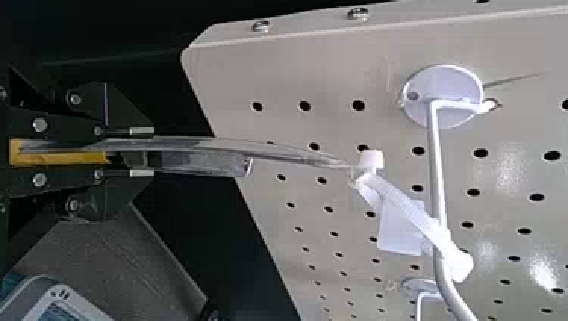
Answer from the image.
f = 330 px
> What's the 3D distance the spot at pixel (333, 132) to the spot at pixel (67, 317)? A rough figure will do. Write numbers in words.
thirty-one centimetres
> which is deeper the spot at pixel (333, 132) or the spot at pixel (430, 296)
the spot at pixel (430, 296)
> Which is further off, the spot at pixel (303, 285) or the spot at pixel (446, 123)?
the spot at pixel (303, 285)
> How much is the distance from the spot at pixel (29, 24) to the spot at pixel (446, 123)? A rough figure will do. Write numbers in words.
thirty-four centimetres
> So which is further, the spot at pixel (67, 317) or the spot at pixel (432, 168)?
the spot at pixel (67, 317)
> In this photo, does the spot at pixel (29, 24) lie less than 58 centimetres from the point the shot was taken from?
yes
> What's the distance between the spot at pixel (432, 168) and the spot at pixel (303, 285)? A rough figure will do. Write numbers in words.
twenty-five centimetres
